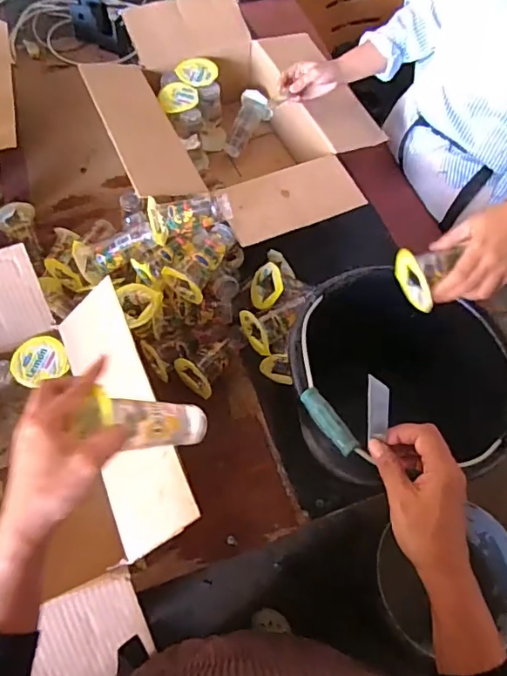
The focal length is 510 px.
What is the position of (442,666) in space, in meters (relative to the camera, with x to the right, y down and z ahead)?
(0.152, 0.265, 0.410)

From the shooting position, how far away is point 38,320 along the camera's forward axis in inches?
28.16

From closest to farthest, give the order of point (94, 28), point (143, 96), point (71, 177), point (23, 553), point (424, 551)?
point (23, 553) → point (424, 551) → point (143, 96) → point (71, 177) → point (94, 28)

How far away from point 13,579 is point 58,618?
0.786 ft

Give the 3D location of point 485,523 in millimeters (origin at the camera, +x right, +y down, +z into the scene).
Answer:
(511, 407, 1121)

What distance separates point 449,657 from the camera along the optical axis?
1.301 feet

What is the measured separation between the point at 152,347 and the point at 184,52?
59.6 cm

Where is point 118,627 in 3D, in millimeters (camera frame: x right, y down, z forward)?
(-151, 325, 572)

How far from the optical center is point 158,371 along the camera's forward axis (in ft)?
2.624

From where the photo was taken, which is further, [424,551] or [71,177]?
[71,177]

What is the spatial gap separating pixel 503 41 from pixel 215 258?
0.511 metres

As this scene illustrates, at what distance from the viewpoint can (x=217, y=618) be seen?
1313mm

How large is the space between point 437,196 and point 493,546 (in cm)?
75.5

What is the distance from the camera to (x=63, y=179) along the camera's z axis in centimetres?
100.8

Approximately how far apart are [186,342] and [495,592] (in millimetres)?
890

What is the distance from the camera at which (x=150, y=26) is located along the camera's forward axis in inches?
38.70

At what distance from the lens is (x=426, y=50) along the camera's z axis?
910 millimetres

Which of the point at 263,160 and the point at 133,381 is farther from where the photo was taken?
the point at 263,160

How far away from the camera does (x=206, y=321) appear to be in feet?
2.638

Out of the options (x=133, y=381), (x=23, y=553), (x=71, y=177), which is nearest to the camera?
(x=23, y=553)

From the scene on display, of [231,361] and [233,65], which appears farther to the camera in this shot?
[233,65]

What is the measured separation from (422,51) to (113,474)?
880 mm

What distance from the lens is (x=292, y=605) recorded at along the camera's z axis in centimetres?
130.5
